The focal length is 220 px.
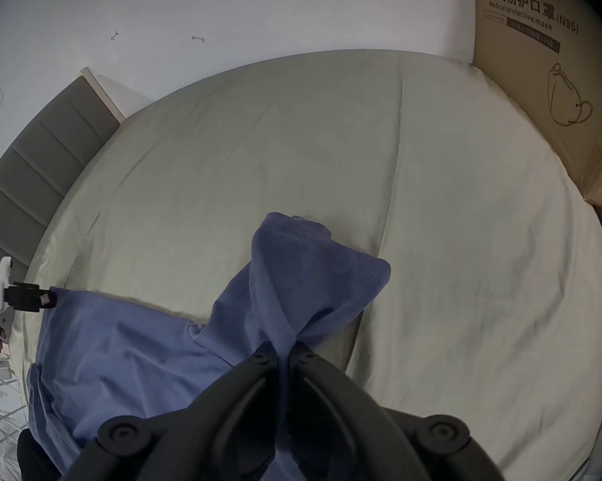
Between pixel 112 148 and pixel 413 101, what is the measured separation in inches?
34.74

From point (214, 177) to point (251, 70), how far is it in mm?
507

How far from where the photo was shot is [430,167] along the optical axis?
0.729 feet

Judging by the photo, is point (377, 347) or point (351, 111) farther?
point (351, 111)

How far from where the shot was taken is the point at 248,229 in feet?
0.723

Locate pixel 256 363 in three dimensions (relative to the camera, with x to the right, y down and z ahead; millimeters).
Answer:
(-18, 52, 82)

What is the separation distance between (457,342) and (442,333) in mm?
16

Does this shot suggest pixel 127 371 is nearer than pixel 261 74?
Yes

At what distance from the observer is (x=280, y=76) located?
44.6cm

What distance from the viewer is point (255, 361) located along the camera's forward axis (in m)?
0.084

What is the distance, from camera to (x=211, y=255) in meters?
0.213

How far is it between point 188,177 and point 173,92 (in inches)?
28.35

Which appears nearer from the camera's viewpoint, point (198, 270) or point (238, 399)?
point (238, 399)

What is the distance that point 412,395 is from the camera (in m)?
0.122

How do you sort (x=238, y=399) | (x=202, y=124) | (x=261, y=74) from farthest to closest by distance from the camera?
(x=261, y=74) > (x=202, y=124) > (x=238, y=399)

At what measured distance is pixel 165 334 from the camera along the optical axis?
17.2cm

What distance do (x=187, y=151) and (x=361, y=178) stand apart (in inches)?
11.76

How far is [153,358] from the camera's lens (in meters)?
0.159

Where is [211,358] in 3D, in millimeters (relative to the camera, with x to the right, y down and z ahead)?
(-73, 97, 155)

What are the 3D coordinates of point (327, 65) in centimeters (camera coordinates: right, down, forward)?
(7.5, -43.6, 44.4)

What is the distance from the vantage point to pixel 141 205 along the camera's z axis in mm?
290

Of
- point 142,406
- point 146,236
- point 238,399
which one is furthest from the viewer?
point 146,236

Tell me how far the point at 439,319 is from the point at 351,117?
285 millimetres
